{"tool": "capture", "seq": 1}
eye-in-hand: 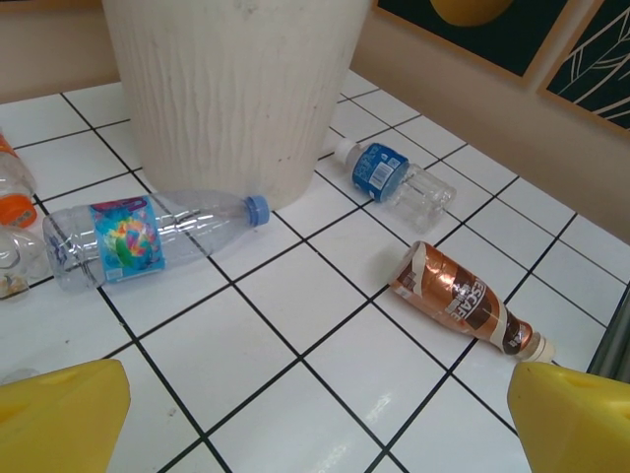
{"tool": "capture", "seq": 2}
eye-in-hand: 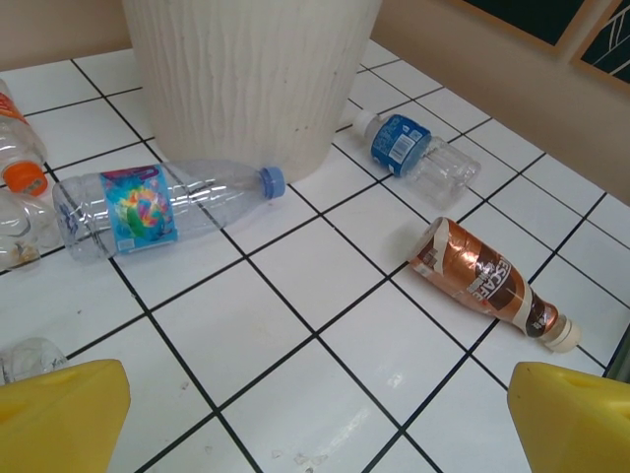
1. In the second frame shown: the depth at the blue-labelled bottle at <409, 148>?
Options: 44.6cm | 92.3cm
44.6cm
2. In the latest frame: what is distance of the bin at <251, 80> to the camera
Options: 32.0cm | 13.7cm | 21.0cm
32.0cm
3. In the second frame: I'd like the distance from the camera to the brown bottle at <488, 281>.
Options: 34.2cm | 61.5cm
34.2cm
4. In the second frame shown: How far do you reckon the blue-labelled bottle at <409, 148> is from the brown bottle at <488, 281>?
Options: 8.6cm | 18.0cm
18.0cm
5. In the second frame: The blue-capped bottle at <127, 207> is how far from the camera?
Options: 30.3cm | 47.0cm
30.3cm
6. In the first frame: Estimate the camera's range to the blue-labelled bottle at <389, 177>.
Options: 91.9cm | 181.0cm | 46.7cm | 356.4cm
46.7cm
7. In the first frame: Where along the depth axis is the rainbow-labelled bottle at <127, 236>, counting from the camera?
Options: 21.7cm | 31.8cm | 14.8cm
31.8cm
